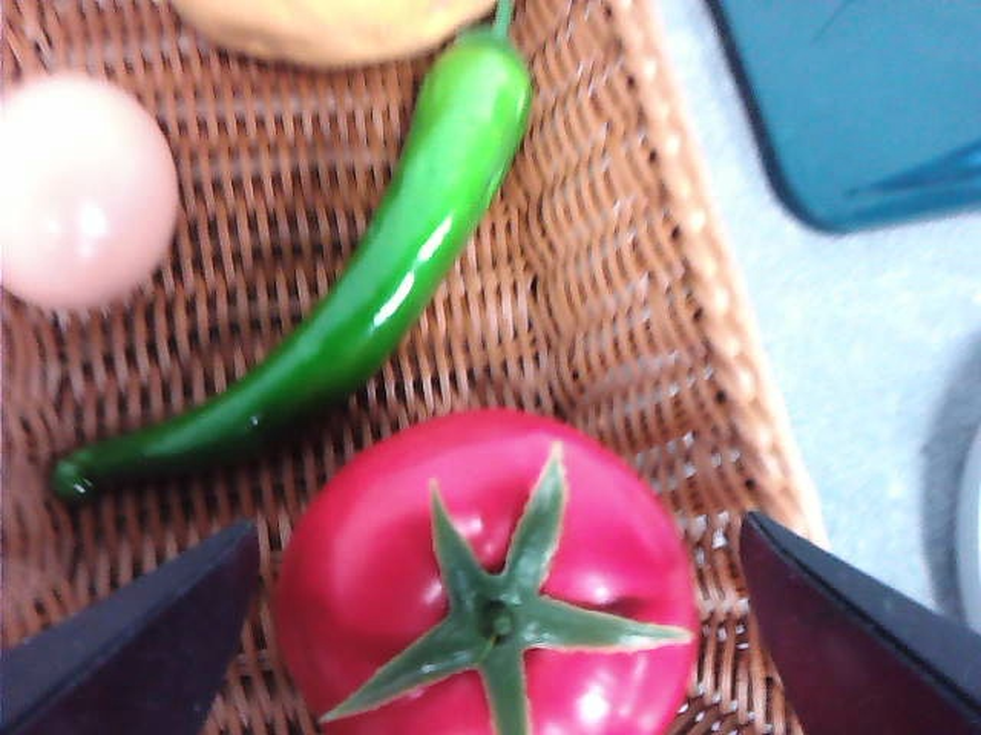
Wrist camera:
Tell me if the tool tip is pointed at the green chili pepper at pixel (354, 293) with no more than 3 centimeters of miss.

no

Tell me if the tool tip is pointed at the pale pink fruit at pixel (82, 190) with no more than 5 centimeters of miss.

no

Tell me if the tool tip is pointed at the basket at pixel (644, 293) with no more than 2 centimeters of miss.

no

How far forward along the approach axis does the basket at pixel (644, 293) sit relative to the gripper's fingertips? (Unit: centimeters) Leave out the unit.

7.0

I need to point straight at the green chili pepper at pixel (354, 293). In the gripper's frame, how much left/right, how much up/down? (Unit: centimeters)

left by 3.8, then up by 2.7

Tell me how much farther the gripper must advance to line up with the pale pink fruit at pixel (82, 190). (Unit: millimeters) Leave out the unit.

56

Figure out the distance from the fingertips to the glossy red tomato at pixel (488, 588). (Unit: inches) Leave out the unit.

0.4

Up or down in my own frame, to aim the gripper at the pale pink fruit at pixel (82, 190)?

up

